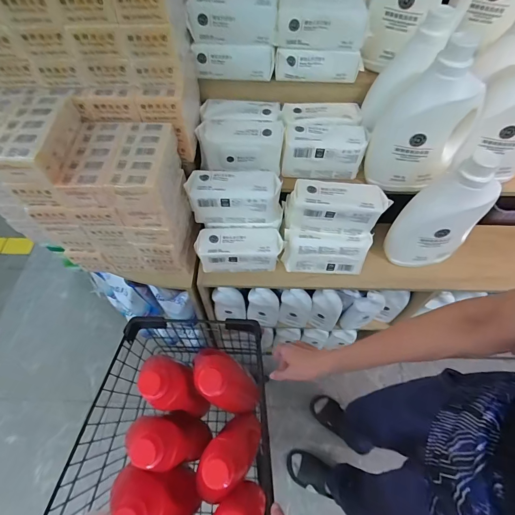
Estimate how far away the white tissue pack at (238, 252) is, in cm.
76.6
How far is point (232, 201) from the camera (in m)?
0.690
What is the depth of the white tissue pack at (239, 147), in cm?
76.0
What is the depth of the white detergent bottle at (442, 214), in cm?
68.8
